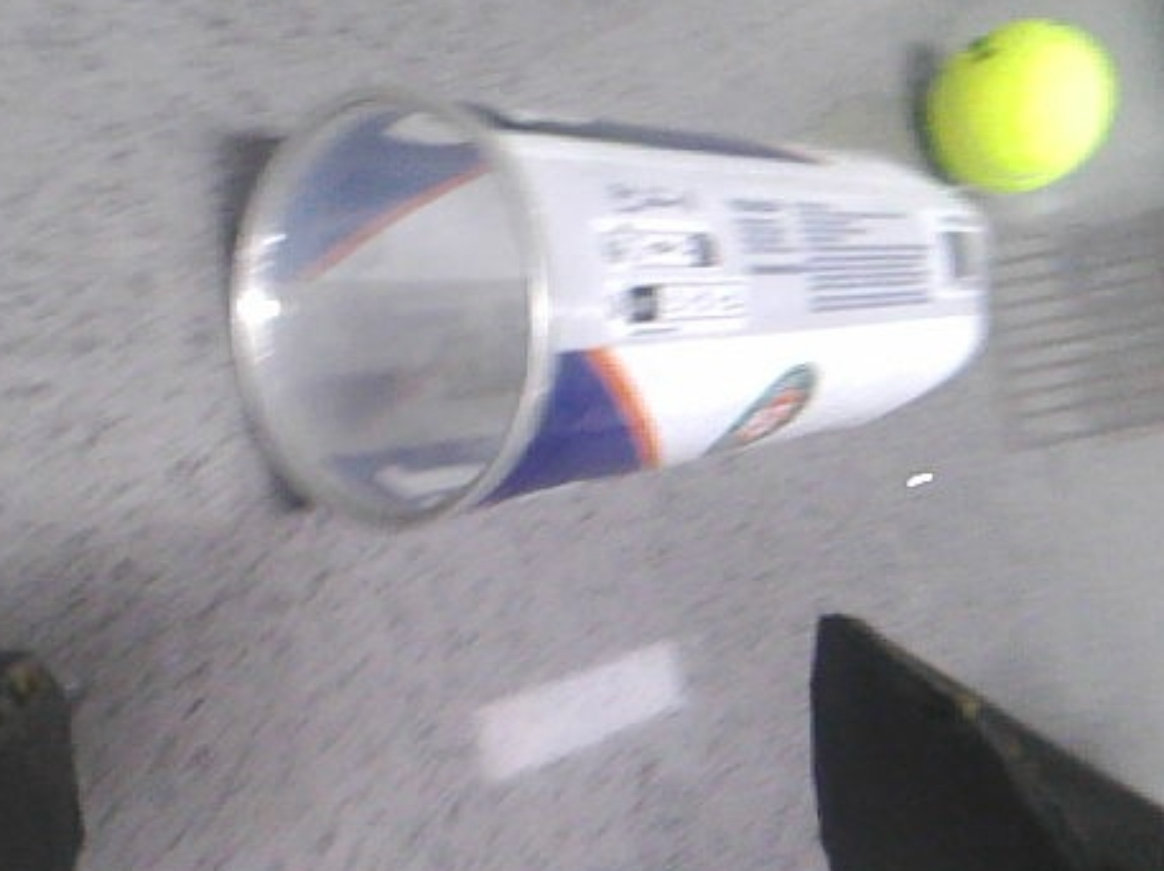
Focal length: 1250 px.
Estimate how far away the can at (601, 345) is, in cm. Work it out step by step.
Actual size ~ 6.5 cm
Opposite edges: (583, 478), (633, 128)
Size in pixels = sqrt((633 - 583)**2 + (478 - 128)**2) = 354 px
Distance from the camera = focal length * actual size / size in pixels = 1250 * 6.5 / 354 = 23.0 cm
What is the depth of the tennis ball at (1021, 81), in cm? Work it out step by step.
Actual size ~ 6.4 cm
Opposite edges: (1021, 21), (1021, 189)
Size in pixels = 189 - 21 = 168 px
Distance from the camera = focal length * actual size / size in pixels = 1250 * 6.4 / 168 = 47.6 cm
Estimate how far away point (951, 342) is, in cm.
30.4
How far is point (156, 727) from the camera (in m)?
0.210
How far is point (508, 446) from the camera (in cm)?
19.8
